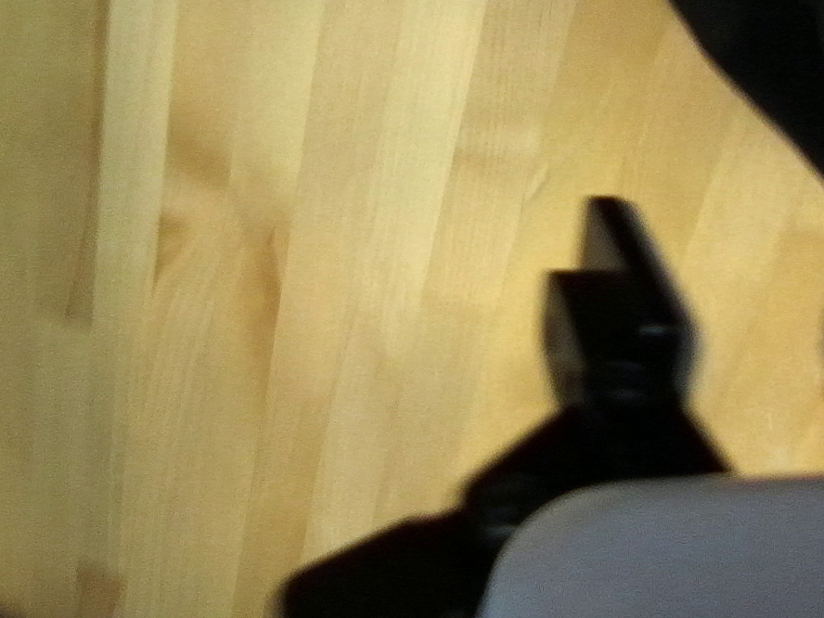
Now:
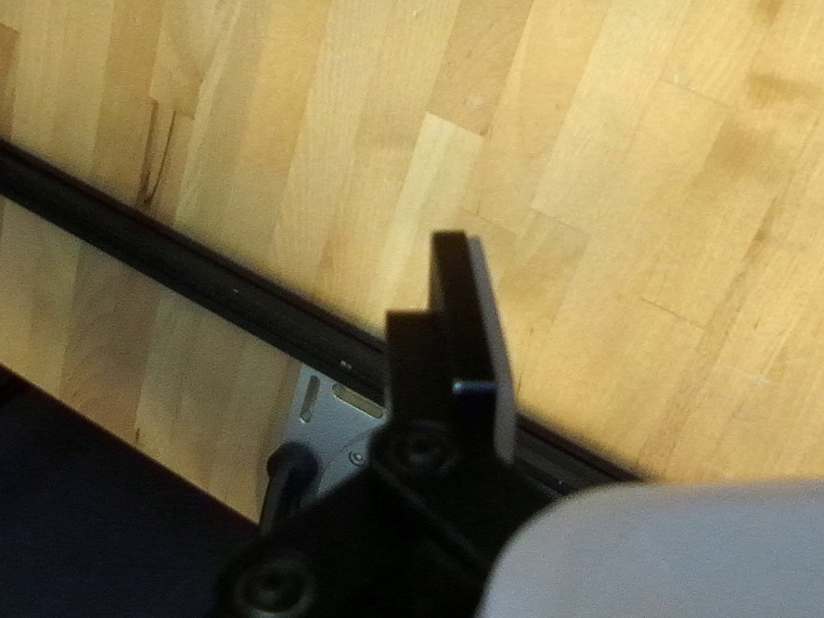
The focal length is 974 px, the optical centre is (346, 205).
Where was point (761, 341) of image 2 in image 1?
out of view
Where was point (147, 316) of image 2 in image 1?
out of view
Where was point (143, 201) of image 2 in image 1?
out of view
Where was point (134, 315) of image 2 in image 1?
out of view
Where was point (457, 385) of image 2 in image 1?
on the gripper
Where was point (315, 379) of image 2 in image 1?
out of view
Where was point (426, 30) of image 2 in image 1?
hidden
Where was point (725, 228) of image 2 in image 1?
out of view
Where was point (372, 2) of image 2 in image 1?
hidden
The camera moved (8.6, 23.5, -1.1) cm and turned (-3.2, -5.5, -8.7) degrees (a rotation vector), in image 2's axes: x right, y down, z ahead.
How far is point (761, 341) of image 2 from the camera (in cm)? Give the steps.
Match in image 1: out of view, so can't triangulate
Depth by eye ~ 38.7 cm
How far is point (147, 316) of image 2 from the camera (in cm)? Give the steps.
Match in image 1: out of view, so can't triangulate
Depth by eye ~ 54.5 cm
